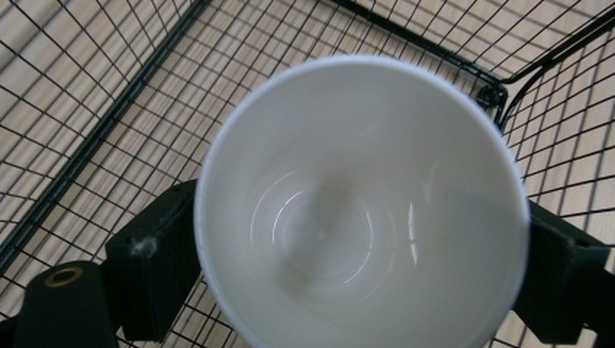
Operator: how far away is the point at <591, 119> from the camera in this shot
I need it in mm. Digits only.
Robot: 217
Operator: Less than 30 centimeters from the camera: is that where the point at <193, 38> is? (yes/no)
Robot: yes
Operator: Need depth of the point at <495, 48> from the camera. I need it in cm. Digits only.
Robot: 22.2
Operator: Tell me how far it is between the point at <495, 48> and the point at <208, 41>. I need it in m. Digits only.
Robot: 0.197
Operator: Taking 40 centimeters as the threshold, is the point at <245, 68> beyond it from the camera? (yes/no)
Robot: no
